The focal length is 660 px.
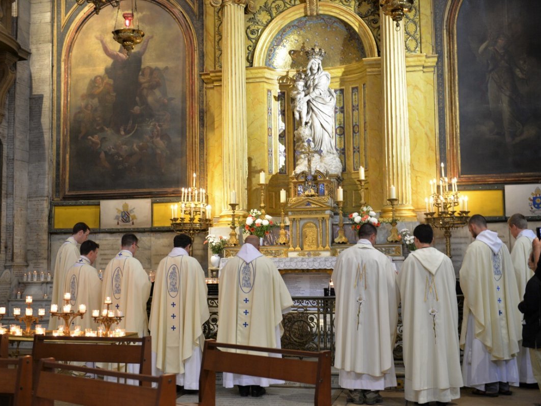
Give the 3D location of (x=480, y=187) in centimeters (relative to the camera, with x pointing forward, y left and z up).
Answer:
(1367, -431, 31)

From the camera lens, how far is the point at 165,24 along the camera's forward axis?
604 inches

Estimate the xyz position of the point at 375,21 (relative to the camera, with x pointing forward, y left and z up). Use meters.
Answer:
(14.65, -2.31, 4.01)

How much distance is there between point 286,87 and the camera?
590 inches

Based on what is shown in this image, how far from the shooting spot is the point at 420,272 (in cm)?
733

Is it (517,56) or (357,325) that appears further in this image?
(517,56)

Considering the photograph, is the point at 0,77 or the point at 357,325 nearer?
the point at 357,325

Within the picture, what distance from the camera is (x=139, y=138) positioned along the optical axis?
49.8ft

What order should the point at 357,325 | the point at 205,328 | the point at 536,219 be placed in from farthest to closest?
1. the point at 536,219
2. the point at 205,328
3. the point at 357,325

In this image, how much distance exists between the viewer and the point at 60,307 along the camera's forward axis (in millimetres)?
9326

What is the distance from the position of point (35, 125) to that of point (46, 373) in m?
12.7

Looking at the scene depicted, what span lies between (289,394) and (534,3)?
10097 millimetres

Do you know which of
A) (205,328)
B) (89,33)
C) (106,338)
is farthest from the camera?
(89,33)

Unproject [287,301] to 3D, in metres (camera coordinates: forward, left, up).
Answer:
(8.06, -0.20, -1.19)

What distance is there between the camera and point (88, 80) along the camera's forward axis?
51.1 ft

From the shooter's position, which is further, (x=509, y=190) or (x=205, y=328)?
(x=509, y=190)

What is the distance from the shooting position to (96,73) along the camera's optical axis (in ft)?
51.0

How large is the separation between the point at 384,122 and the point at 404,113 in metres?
0.44

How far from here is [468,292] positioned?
25.6 ft

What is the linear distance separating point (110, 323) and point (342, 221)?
694 cm

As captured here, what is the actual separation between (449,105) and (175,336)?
847 cm

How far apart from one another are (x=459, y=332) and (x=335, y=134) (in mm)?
6658

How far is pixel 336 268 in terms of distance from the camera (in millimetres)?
7612
